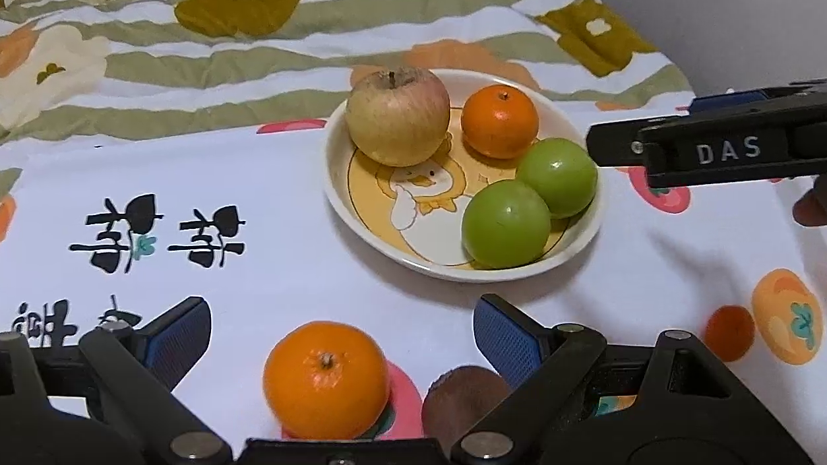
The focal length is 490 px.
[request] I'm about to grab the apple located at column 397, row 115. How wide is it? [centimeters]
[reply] ~7.1 centimeters.
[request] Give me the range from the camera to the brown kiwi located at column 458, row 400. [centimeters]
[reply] ~21.2 centimeters.
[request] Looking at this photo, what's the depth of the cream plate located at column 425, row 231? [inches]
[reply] ~12.4 inches.
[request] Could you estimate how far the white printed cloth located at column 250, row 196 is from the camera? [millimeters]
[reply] ~348 millimeters.
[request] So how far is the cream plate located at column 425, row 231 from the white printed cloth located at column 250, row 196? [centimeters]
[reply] ~12.5 centimeters.
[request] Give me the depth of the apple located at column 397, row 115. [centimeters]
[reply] ~31.0 centimeters.
